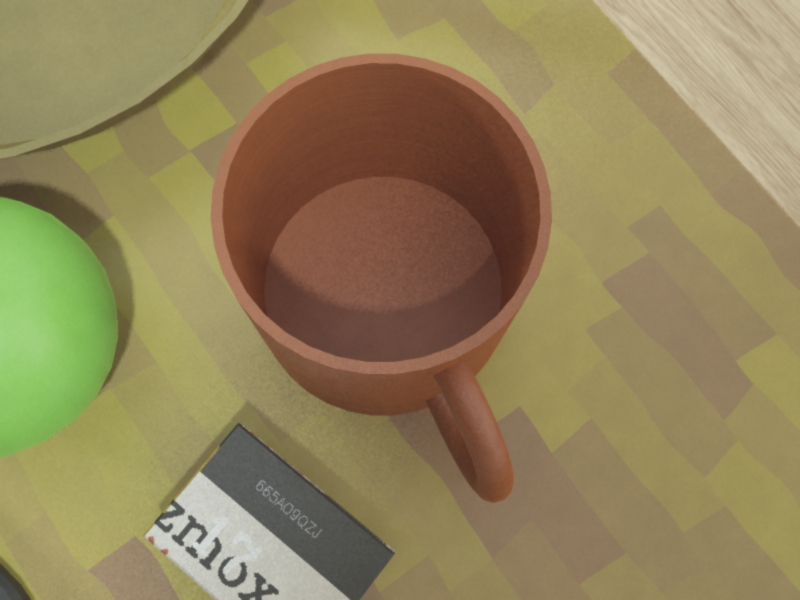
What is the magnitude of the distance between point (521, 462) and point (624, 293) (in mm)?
70

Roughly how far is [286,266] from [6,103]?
0.397ft

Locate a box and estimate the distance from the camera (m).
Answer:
[265,530], 0.254 m

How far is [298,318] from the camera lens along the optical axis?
297 mm

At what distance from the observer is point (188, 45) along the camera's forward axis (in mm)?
323

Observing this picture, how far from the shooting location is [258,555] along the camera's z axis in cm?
25.3

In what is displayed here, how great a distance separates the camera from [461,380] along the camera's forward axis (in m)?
0.22

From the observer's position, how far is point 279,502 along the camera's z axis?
0.842 feet

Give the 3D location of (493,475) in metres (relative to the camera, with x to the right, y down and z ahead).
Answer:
(0.024, 0.046, 0.224)

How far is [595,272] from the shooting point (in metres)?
0.31

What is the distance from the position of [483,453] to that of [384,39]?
0.583ft

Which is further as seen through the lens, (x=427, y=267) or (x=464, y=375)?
(x=427, y=267)

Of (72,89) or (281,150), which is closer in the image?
(281,150)

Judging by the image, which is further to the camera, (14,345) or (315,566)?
(315,566)

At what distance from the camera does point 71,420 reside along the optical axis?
260 millimetres

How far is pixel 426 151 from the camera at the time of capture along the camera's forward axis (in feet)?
0.93

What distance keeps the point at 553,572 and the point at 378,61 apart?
0.17 metres

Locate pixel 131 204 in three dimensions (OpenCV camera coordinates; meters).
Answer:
(-0.097, -0.034, 0.311)
